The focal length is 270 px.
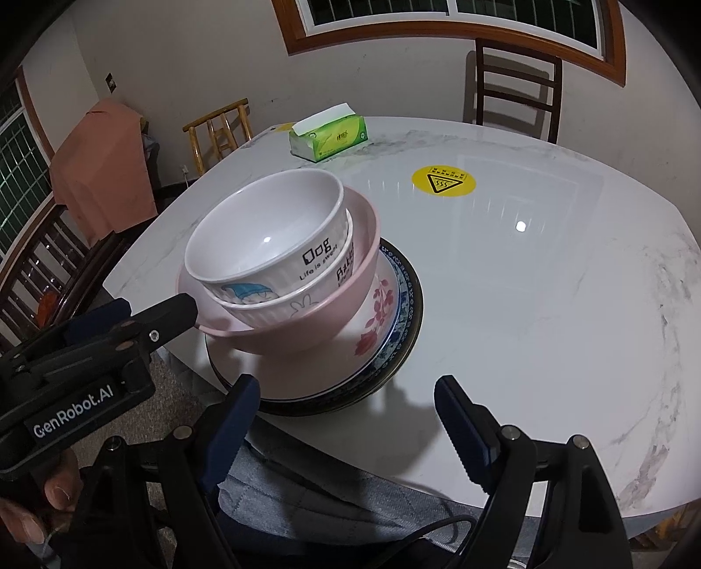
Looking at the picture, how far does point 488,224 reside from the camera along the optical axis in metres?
0.284

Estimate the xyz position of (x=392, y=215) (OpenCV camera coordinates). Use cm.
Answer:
(5.8, -11.0, 32.2)

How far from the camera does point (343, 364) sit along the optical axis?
0.654 ft

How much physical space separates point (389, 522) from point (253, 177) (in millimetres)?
588

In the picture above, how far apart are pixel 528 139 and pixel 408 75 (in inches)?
28.31

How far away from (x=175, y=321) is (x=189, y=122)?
80.73 inches

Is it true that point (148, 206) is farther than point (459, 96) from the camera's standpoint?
Yes

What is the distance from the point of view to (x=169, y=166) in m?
1.769

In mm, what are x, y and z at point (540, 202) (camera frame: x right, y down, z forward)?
(281, -145, 294)

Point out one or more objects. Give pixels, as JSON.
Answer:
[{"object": "dark-rimmed plate", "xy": [405, 314]}]

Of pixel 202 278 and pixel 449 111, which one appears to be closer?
pixel 202 278

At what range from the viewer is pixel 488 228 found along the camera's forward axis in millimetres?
281

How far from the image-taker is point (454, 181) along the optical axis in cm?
34.8

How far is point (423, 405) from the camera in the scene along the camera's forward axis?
18.8 centimetres

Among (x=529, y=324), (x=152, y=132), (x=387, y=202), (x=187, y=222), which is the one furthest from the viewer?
(x=152, y=132)

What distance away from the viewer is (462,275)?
0.817 feet

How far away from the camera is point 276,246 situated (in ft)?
0.684

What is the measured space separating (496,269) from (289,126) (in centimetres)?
74.4
